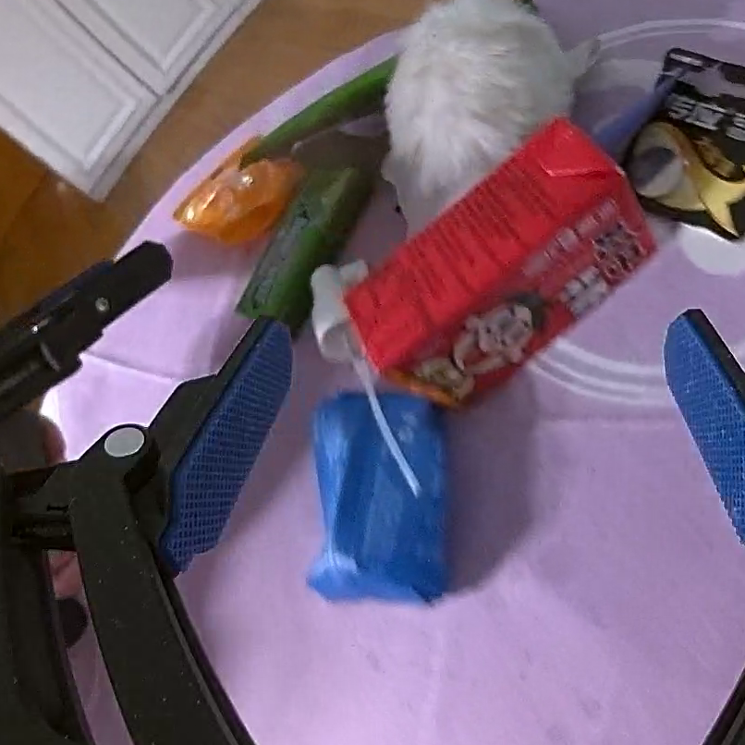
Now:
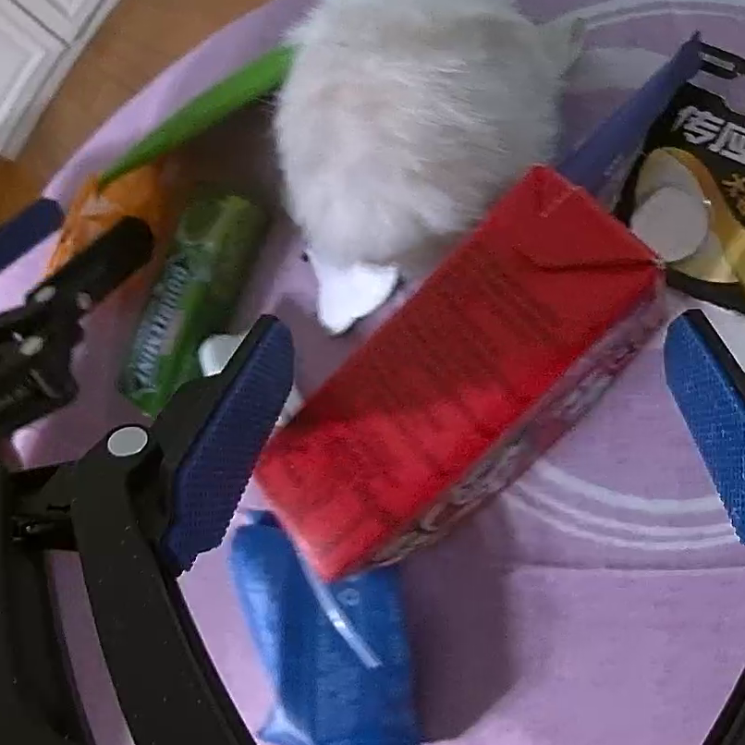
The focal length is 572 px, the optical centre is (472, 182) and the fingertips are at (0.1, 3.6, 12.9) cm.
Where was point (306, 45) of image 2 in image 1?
[410, 43]
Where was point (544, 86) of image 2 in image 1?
[564, 74]
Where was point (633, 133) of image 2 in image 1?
[637, 118]
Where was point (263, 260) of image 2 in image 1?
[365, 216]
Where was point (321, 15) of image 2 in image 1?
[418, 25]
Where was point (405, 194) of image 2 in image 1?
[469, 128]
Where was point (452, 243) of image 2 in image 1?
[497, 161]
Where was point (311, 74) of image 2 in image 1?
[414, 59]
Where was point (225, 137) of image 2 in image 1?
[344, 121]
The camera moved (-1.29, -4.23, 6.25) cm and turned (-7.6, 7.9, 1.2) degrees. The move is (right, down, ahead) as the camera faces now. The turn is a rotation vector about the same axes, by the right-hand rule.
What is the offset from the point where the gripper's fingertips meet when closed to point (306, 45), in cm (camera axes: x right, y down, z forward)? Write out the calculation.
Same point in image 1: (410, 43)
Lens distortion: small
Without the rotation = (410, 43) rotated by (7.6, -7.9, -1.2) degrees = (320, -43)
Disparity in y = -43 - 45 = -88 px
Pixels from centre = -43 - 182 = -225 px
Depth = (focal length · move down - pixels from centre · move ahead) / disparity = (572 · (-4.23) - (-225) · 6.25) / (-88) = (-2419.56 - (-1406.25)) / (-88) = -1013.31 / (-88) = 11.5 cm
Right of the camera ≈ -3.5 cm
Down from the camera ≈ -2.9 cm
Offset = (right, down, depth) - fingertips = (-3.5, -2.9, 11.5) - (0.1, 3.6, 12.9) = (-3.6, -6.5, -1.4) cm
Between the fingers? no
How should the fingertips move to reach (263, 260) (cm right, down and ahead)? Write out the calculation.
Same point in image 1: (365, 216)
Lens distortion: small
Without the rotation = (365, 216) rotated by (7.6, -7.9, -1.2) degrees = (280, 143)
Disparity in y = 143 - 260 = -117 px
Pixels from centre = 143 - 182 = -39 px
Depth = (focal length · move down - pixels from centre · move ahead) / disparity = (572 · (-4.23) - (-39) · 6.25) / (-117) = (-2419.56 - (-243.75)) / (-117) = -2175.81 / (-117) = 18.6 cm
Right of the camera ≈ -7.2 cm
Down from the camera ≈ 2.7 cm
Offset = (right, down, depth) - fingertips = (-7.2, 2.7, 18.6) - (0.1, 3.6, 12.9) = (-7.3, -0.9, 5.7) cm
Between the fingers? no
